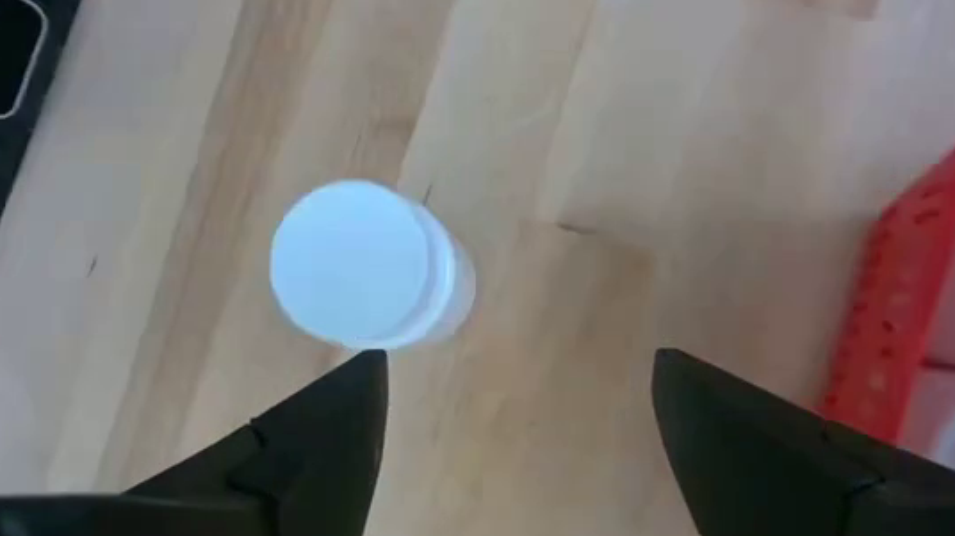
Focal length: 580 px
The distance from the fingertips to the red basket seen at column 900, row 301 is 0.094 meters.
